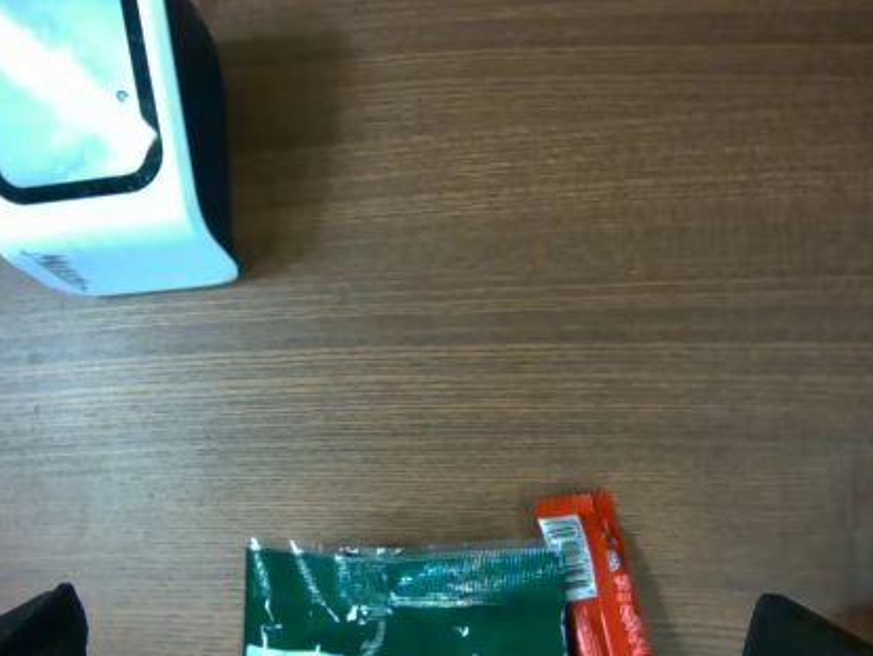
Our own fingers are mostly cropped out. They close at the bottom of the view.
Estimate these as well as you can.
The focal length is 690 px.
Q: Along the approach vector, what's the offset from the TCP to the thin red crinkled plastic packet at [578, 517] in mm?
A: Roughly 151 millimetres ahead of the tips.
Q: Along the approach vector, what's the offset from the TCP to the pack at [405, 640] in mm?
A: Roughly 123 millimetres ahead of the tips.
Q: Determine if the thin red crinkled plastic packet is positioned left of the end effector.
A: No.
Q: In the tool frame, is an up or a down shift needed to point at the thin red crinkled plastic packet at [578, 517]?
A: Move the gripper down.
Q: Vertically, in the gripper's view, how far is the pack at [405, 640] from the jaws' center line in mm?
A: Go 129 millimetres down.
